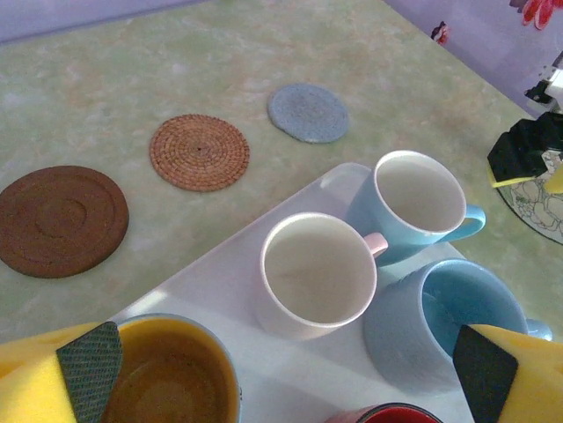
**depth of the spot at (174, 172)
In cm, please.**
about 36.0 centimeters

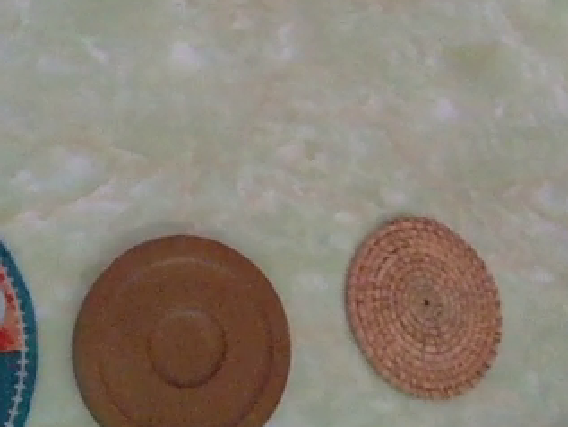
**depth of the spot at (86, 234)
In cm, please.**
about 35.6 centimeters

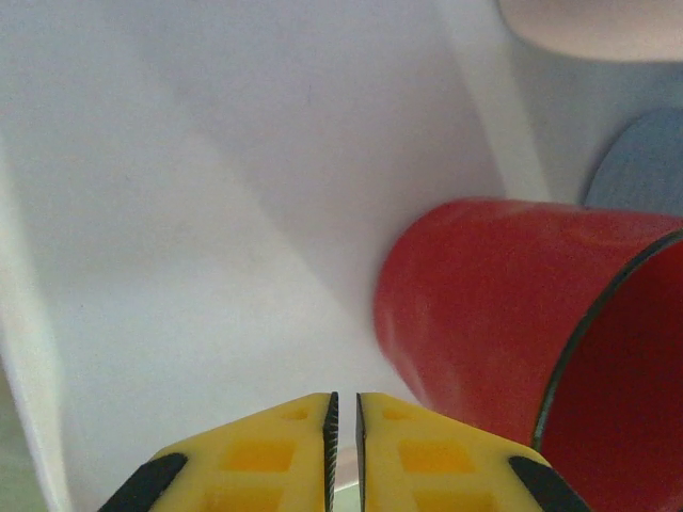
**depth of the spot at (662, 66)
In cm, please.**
about 18.8 centimeters

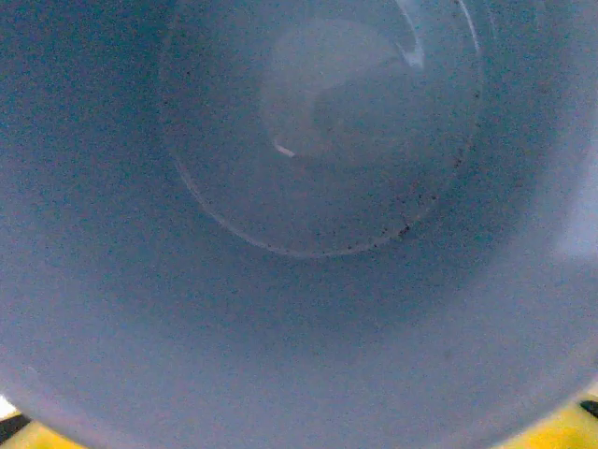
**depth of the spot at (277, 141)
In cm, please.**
about 11.4 centimeters

